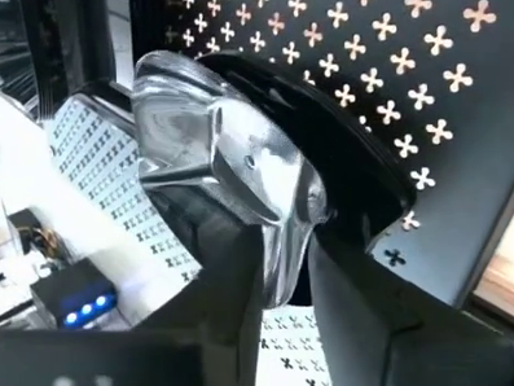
(1) Distance the end effector must still advance to come level with the mini shaped plate seen at (224, 150) in mm? No need to be exact.
Solution: 20
(2) How far is the mini shaped plate seen at (224, 150) laterally from where the fingertips are in mm? No need to be exact.
Solution: left 19
(3) In the wrist image, what vertical offset does the mini shaped plate seen at (224, 150) have from the end effector's pointing axis in mm? No need to be exact.
Solution: up 20
